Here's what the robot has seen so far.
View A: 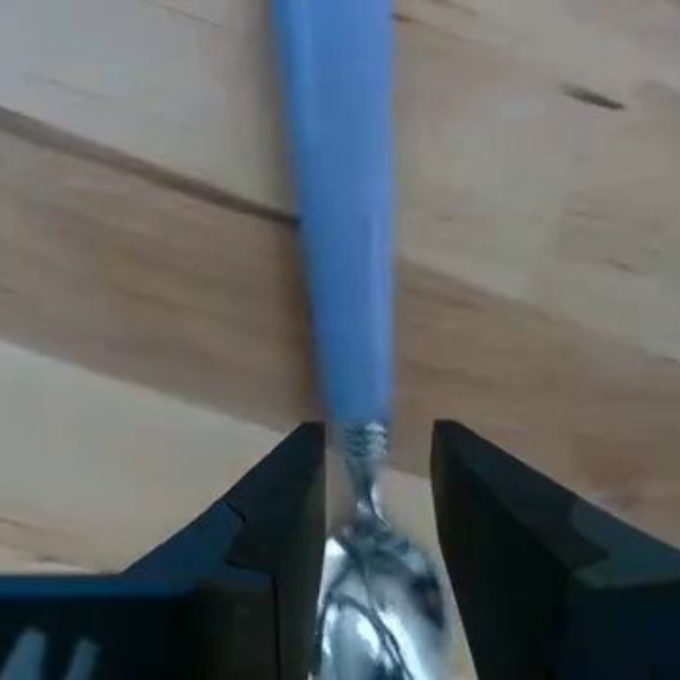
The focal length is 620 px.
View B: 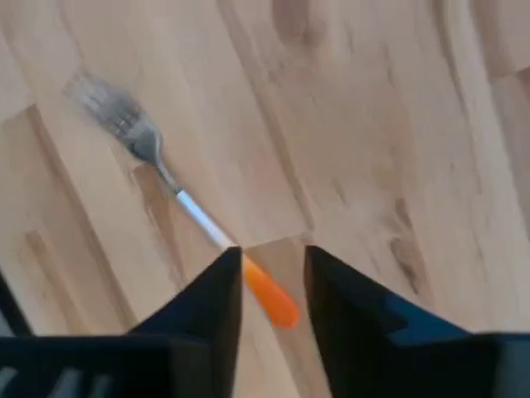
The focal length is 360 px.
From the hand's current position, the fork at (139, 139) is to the left.
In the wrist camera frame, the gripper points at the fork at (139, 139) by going up.
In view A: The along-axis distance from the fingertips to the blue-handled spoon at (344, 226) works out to 2.3 cm.
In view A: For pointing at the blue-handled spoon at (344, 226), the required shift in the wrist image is up.
